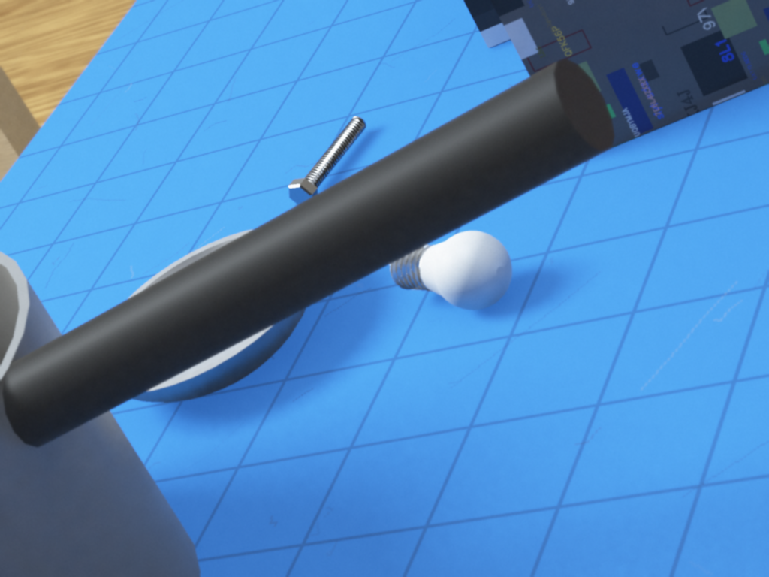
Q1. Of the surface at x=123, y=536 and the bolt at x=326, y=162, is the latter farther from the camera? Return a boolean.
A1. true

Q2. Which is the closer of the two, the surface at x=189, y=313 or the surface at x=515, y=373?
A2. the surface at x=189, y=313

Q3. How much more depth does the bulb at x=458, y=270 have than the surface at x=582, y=139, in meters?
A3. 0.183 m

